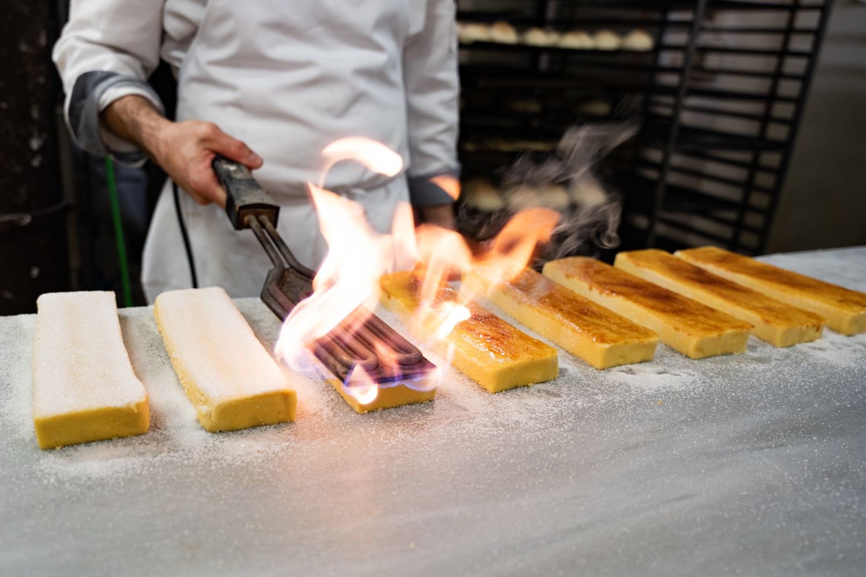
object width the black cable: 0.8 cm
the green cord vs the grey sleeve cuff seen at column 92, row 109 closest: The grey sleeve cuff
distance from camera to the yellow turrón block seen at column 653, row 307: 75.4 cm
